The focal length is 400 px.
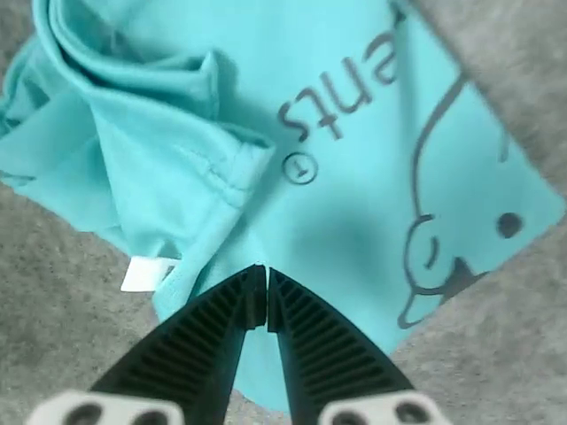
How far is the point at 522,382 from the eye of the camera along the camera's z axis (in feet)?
0.65

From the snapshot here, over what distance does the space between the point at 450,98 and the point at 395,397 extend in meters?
0.10

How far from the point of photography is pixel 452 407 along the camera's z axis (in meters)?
0.21

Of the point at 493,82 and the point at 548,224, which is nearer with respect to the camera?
the point at 493,82

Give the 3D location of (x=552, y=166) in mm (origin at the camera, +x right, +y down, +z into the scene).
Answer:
(97, -17, 149)

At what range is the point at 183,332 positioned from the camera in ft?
0.31

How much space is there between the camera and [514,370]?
194mm

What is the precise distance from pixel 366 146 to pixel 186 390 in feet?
0.30

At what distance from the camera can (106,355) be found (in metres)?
0.19

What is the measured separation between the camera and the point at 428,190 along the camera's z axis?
5.61 inches

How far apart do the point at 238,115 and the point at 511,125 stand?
0.316 feet

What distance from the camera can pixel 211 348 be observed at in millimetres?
94

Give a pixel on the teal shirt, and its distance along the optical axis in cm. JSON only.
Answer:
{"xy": [354, 177], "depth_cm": 14.1}

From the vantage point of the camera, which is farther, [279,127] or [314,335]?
[279,127]

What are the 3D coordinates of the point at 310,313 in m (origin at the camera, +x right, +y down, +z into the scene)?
(0.005, 0.027, 0.107)

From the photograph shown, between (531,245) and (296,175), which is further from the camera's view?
(531,245)

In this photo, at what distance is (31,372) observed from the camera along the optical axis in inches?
7.82

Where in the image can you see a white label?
[145, 273]

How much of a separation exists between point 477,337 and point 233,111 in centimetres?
14.9
